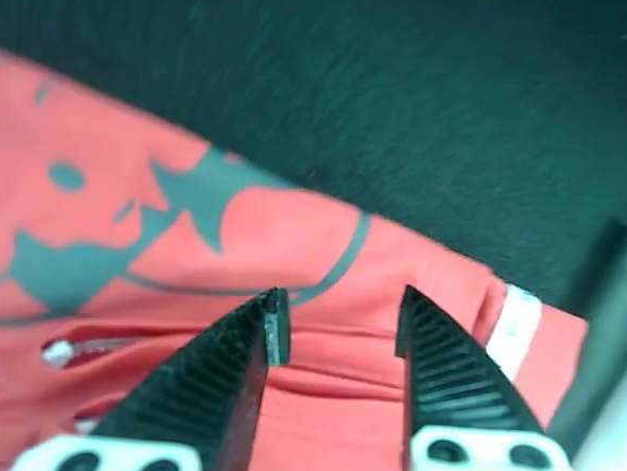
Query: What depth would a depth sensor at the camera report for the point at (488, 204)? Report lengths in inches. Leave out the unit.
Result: 6.8
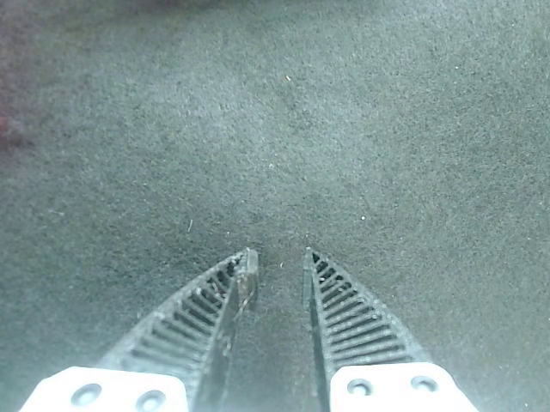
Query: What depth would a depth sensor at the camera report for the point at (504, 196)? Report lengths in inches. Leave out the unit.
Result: 6.2
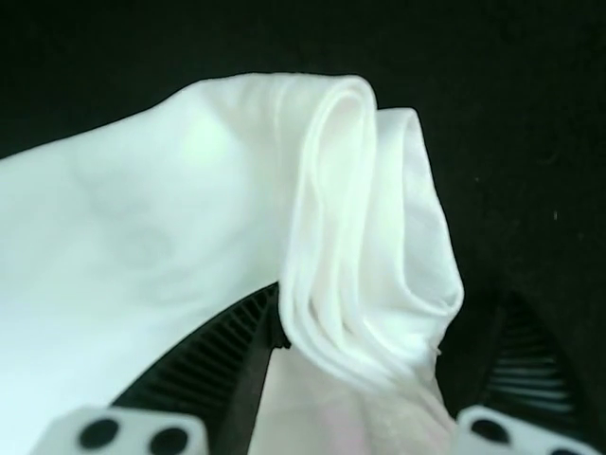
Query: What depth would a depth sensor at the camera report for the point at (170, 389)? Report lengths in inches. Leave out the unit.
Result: 3.4
